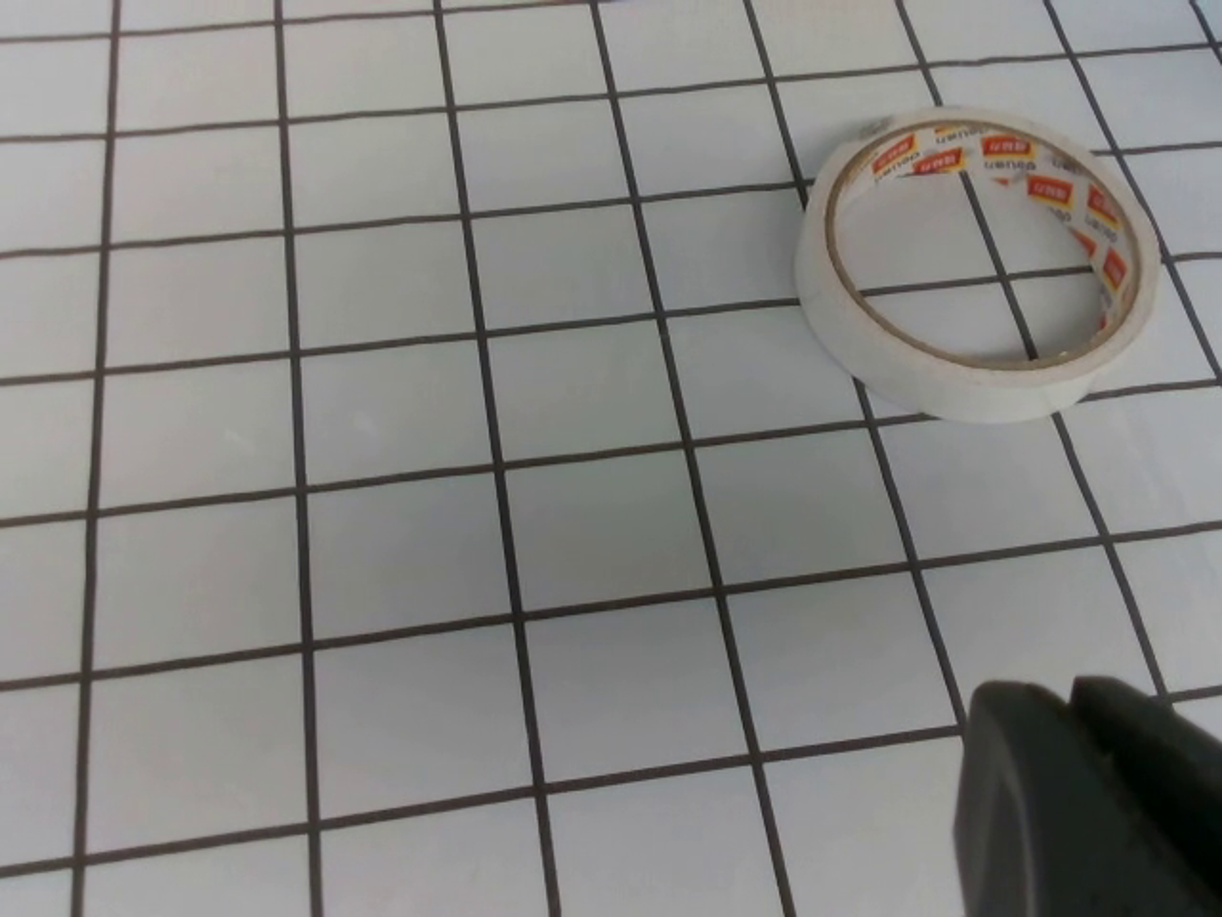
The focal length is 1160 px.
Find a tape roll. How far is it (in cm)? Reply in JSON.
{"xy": [1012, 151], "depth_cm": 36.0}
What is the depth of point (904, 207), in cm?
36.3
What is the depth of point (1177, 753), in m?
0.096
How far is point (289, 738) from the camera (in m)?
0.271
